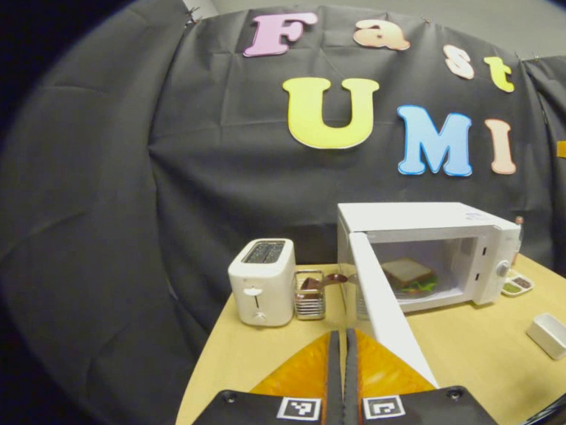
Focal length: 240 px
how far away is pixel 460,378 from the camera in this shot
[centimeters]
23.5 cm
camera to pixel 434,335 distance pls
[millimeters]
382 mm
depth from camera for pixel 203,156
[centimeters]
78.3 cm
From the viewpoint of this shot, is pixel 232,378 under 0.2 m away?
nope
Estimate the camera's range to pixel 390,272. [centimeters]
59.8 cm
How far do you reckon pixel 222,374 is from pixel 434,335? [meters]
0.476 m
